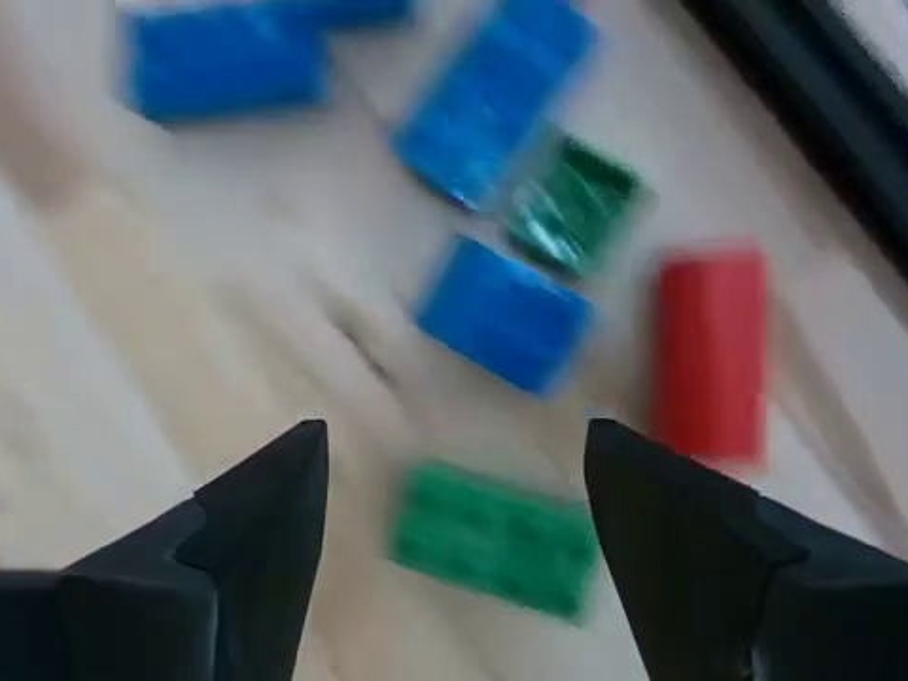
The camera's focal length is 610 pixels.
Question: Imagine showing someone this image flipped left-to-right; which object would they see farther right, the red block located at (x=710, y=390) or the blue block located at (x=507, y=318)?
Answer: The blue block.

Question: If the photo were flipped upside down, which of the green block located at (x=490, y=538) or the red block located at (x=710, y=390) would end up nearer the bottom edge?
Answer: The red block.

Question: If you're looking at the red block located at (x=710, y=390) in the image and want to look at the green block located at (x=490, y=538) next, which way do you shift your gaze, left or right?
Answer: Left.

